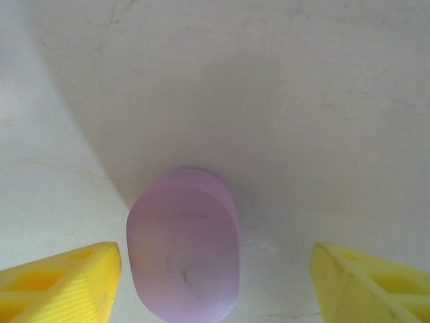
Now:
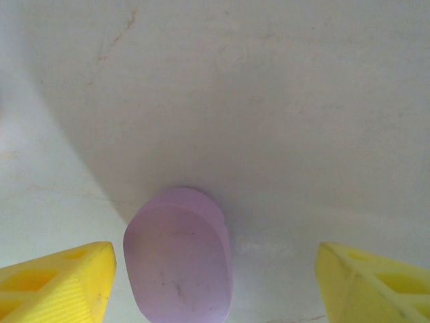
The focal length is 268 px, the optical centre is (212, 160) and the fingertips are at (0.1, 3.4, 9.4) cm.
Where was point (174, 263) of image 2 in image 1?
[183, 247]
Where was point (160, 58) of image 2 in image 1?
[179, 26]
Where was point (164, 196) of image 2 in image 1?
[175, 175]
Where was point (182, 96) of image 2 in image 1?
[199, 70]
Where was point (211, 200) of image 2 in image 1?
[222, 184]
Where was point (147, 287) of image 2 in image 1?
[150, 272]
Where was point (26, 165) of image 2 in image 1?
[19, 135]
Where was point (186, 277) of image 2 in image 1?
[193, 263]
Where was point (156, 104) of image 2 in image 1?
[170, 76]
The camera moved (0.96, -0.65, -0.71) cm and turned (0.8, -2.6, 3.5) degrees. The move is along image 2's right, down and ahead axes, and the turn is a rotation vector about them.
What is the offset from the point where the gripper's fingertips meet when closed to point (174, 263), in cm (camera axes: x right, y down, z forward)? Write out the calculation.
Same point in image 1: (183, 247)
Lens distortion: small
With the camera's turn undone = (183, 247) rotated by (-0.8, 2.6, -3.5) degrees = (201, 252)
Shift in x = 201 − 174 = 27 px
Pixels from centre = 201 − 212 = -11 px
Depth = (focal length × move right − pixels from centre × move ahead) ÷ shift = (268 × 0.96 − (-11) × (-0.71)) ÷ 27 = (257.28 − 7.81) ÷ 27 = 249.47 ÷ 27 = 9.2 cm
Right of the camera = (x − centre x) × depth ÷ focal length = (174 − 212) × 9.2 ÷ 268 = -1.3 cm
Down from the camera = (y − centre y) × depth ÷ focal length = (263 − 160) × 9.2 ÷ 268 = 3.5 cm
Offset = (right, down, depth) − fingertips = (-1.3, 3.5, 9.2) − (0.1, 3.4, 9.4) = (-1.4, 0.1, -0.2) cm
Between the fingers? yes
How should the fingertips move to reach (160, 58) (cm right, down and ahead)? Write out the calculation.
Same point in image 1: (179, 26)
Lens distortion: small
With the camera's turn undone = (179, 26) rotated by (-0.8, 2.6, -3.5) degrees = (184, 33)
Shift in y = 33 − 58 = -25 px
Pixels from centre = 33 − 160 = -127 px
Depth = (focal length × move down − pixels from centre × move ahead) ÷ shift = (268 × (-0.65) − (-127) × (-0.71)) ÷ (-25) = (-174.2 − 90.17) ÷ (-25) = -264.37 ÷ (-25) = 10.6 cm
Right of the camera = (x − centre x) × depth ÷ focal length = (160 − 212) × 10.6 ÷ 268 = -2.1 cm
Down from the camera = (y − centre y) × depth ÷ focal length = (58 − 160) × 10.6 ÷ 268 = -4.0 cm
Offset = (right, down, depth) − fingertips = (-2.1, -4.0, 10.6) − (0.1, 3.4, 9.4) = (-2.2, -7.4, 1.2) cm
Between the fingers? no
